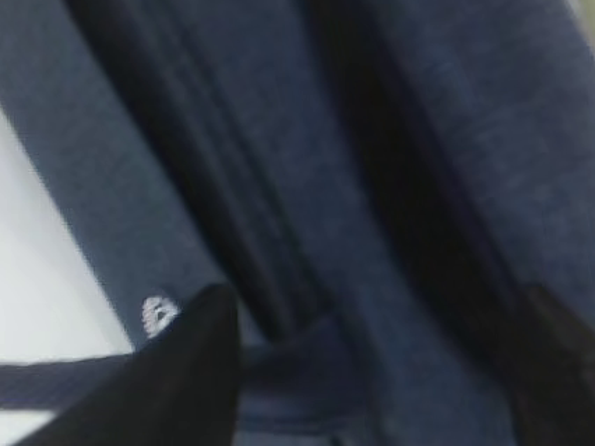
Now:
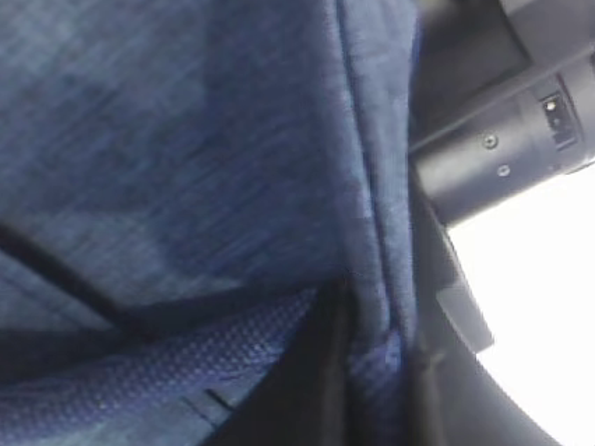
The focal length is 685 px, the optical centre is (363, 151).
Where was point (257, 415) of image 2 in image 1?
on the gripper
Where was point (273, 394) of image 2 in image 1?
on the gripper
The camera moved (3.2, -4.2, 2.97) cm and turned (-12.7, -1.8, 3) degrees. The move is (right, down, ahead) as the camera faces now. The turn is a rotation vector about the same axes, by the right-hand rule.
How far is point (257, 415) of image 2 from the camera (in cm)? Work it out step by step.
In image 1: it moves with the camera, so can't triangulate
Estimated depth: about 7.8 cm
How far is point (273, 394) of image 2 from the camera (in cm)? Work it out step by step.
In image 1: it moves with the camera, so can't triangulate
Estimated depth: about 8.3 cm
